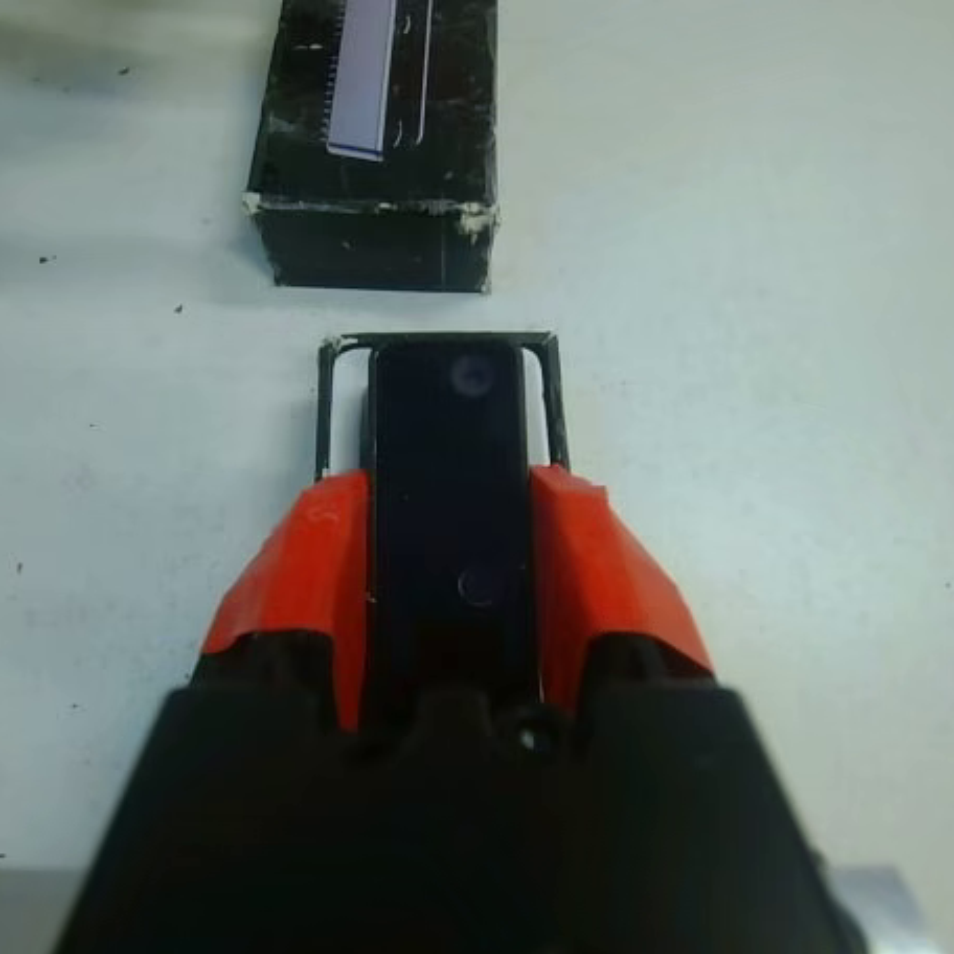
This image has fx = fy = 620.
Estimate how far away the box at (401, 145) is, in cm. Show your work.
Physical size ≈ 5.6 cm
Edge pixels: (256, 145), (494, 145)
Size in the image = 494 - 256 = 238 px
Depth = focal length * physical size / size in the image = 620 * 5.6 / 238 = 14.6 cm
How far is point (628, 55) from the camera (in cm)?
19.5
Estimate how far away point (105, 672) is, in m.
0.129
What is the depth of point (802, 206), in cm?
18.0
